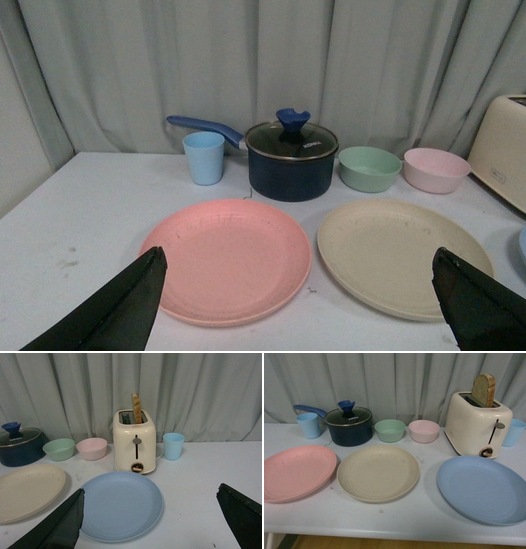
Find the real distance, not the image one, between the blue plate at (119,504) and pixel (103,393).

39.3cm

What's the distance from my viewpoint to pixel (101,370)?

54.2cm

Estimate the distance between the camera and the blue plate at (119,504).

42.0cm

